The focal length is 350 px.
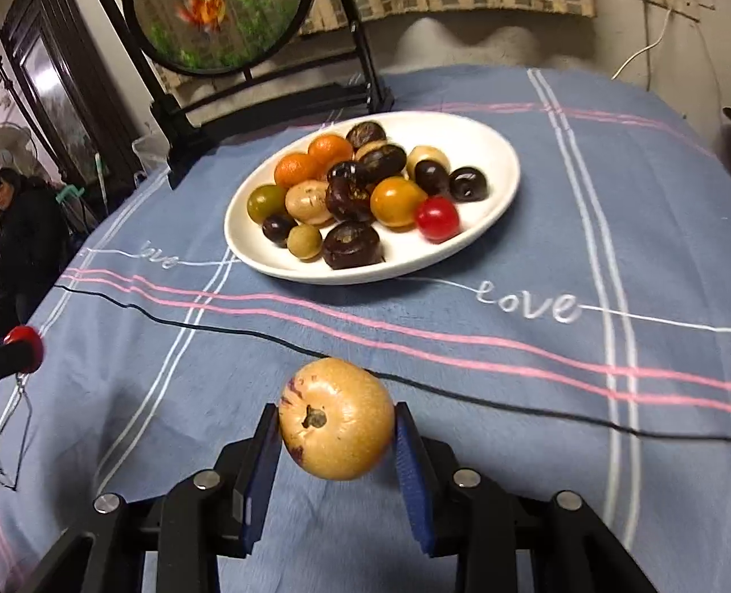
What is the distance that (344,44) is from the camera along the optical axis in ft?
2.894

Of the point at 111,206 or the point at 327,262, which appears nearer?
the point at 327,262

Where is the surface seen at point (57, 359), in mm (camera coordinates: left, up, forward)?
(362, -66, 289)

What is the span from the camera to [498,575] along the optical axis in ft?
0.145

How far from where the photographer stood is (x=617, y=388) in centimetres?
14.4

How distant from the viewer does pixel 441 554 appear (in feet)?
0.199

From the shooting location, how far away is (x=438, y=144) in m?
0.321

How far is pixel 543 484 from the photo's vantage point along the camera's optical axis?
0.130 metres

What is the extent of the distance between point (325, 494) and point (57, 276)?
2019mm

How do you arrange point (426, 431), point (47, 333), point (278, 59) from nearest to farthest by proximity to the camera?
point (426, 431), point (47, 333), point (278, 59)

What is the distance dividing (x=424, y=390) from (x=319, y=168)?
8.91 inches

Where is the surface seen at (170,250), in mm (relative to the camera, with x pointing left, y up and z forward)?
(219, 56, 351)

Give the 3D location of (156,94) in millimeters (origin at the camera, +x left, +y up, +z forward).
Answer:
(333, 345, 431)

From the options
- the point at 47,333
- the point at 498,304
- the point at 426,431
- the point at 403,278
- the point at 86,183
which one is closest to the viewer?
the point at 426,431

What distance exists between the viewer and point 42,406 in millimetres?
248

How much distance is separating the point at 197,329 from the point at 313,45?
1.058 metres

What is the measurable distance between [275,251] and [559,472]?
0.827ft

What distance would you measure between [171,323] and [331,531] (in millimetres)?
223

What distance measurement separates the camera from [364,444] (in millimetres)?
100

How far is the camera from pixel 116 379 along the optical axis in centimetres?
24.4

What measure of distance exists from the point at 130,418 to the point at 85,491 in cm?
7.6

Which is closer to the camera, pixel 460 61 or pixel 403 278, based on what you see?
pixel 403 278

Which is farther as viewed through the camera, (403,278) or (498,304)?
(403,278)
